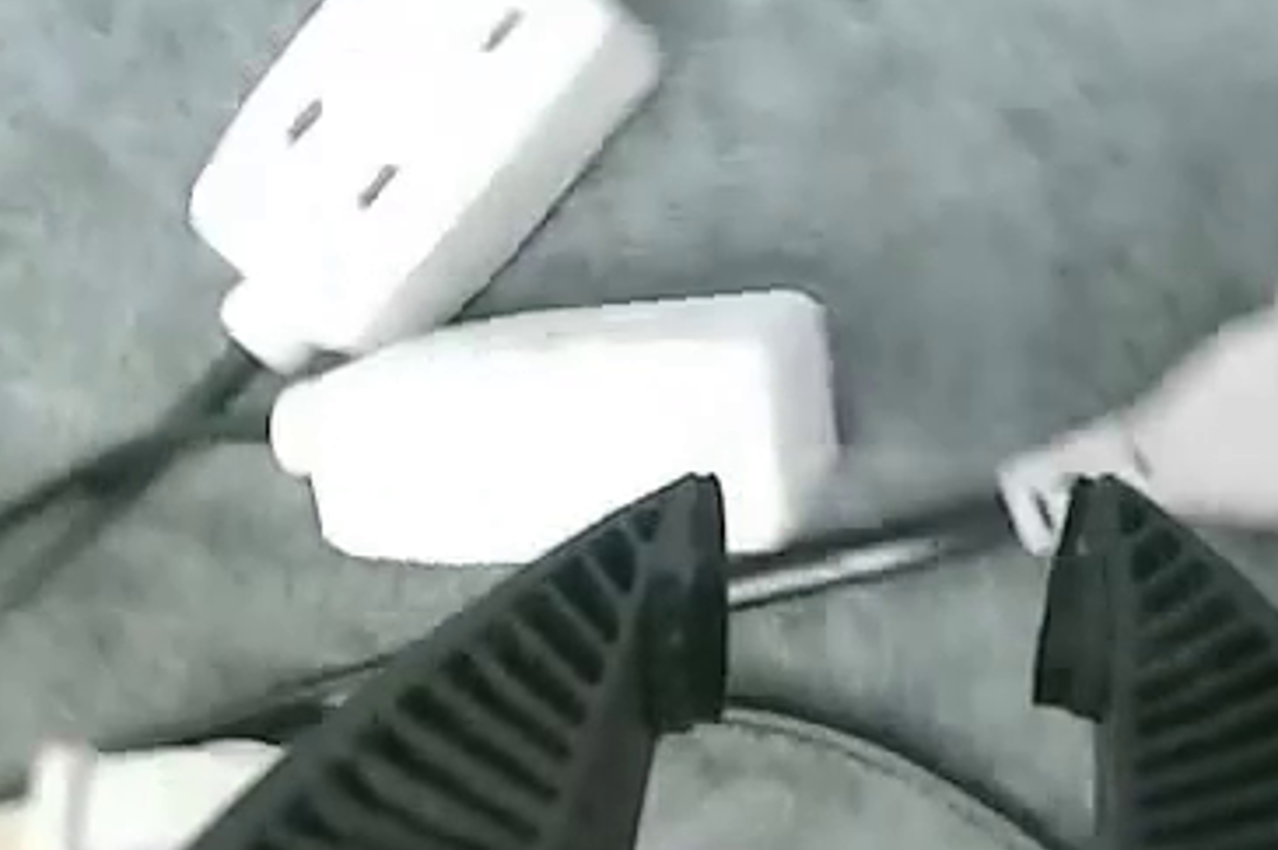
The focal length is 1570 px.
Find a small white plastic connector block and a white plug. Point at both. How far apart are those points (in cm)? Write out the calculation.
Small white plastic connector block: pixel (481, 442), depth: about 16.7 cm
White plug: pixel (463, 68), depth: about 17.7 cm
Gap in the image plane: about 4.1 cm
Depth gap = 17.7 - 16.7 = 1.0 cm
Straight-line distance = sqrt(gap in the image plane^2 + depth gap^2) = sqrt(4.1^2 + 1.0^2) = 4.2 cm
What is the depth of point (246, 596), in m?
0.187
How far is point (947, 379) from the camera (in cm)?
17.7
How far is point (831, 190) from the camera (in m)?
0.184
